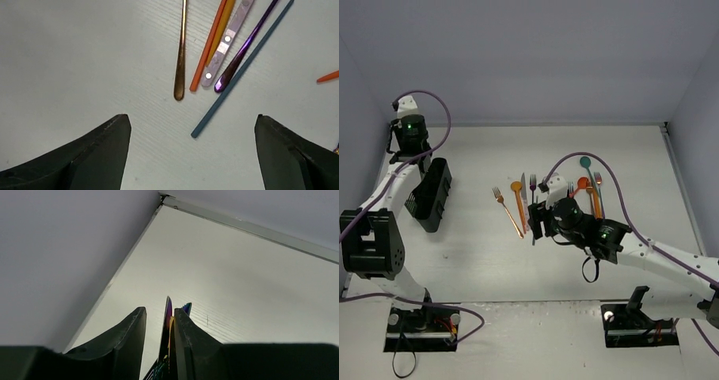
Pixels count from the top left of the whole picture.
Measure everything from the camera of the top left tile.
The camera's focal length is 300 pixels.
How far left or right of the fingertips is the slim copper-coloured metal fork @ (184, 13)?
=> Left: 0.3 inches.
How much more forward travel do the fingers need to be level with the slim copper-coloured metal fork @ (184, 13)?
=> 7.7 inches.
